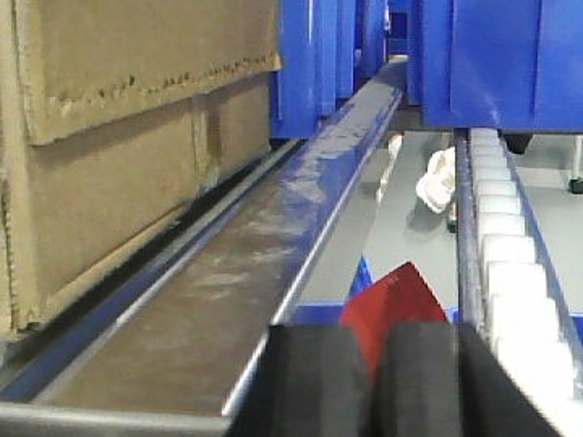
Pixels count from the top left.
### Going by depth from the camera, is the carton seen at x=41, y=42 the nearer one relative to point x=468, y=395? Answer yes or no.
no

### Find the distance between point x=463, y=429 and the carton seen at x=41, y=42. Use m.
roughly 0.198 m

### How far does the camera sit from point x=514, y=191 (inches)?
roughly 17.3 in

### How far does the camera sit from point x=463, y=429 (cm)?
roughly 8.8 cm

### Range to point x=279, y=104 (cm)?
roughly 55.7 cm

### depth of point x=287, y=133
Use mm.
roughly 565 mm

